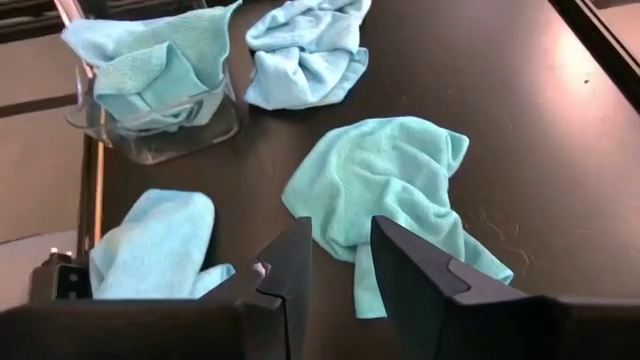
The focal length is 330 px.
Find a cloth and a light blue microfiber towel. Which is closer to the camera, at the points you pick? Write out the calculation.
Cloth: at (156, 58), depth ≈ 37.3 cm
Light blue microfiber towel: at (312, 61), depth ≈ 43.7 cm
Comparison: 37.3 < 43.7
Closer to the camera: cloth
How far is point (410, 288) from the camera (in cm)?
7.5
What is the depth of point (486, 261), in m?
0.33
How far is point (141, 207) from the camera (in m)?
0.37
